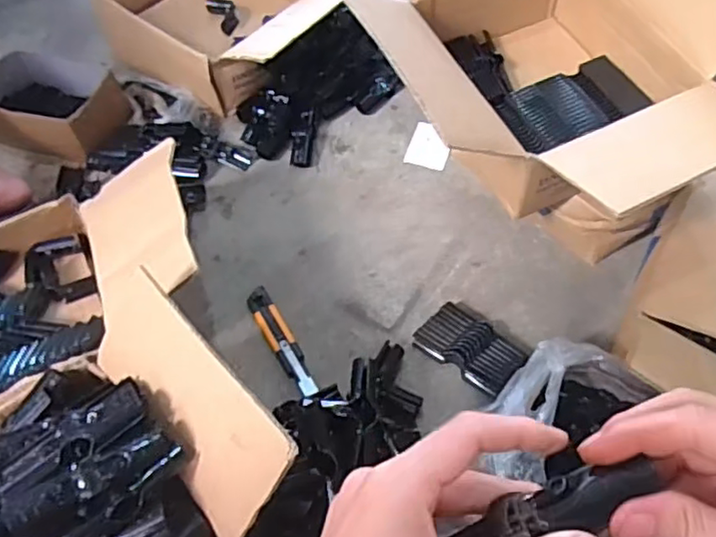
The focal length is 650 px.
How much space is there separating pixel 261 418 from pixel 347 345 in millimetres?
292

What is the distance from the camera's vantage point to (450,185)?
40.16 inches

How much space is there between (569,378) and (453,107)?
355 millimetres

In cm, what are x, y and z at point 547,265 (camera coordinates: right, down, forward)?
(27.6, -0.4, 92.1)

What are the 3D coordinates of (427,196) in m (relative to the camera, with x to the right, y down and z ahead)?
(0.111, -0.115, 1.015)

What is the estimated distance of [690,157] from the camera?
665mm

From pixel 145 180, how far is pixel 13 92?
1.615 ft

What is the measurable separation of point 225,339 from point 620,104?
0.63 m

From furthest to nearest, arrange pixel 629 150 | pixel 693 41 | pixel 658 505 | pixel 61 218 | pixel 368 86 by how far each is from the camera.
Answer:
pixel 368 86 → pixel 61 218 → pixel 693 41 → pixel 629 150 → pixel 658 505

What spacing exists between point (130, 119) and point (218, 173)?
19.6 centimetres

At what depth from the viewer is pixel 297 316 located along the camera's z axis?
90.0 centimetres

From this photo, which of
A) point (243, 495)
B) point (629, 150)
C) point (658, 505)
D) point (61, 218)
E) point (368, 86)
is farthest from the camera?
point (368, 86)

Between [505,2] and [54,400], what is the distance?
791mm

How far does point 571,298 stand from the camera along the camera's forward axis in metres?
0.89

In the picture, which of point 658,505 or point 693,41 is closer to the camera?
point 658,505

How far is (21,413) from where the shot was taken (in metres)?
0.68

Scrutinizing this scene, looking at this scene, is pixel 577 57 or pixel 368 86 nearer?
pixel 577 57

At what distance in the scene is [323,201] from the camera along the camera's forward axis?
40.20 inches

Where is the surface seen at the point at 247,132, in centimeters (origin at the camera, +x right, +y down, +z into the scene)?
(-18.1, -22.6, 107.5)

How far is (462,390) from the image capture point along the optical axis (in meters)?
0.83

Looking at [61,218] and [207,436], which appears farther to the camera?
[61,218]

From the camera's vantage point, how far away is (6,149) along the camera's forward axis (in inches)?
42.97

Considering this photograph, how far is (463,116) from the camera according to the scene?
2.259 feet
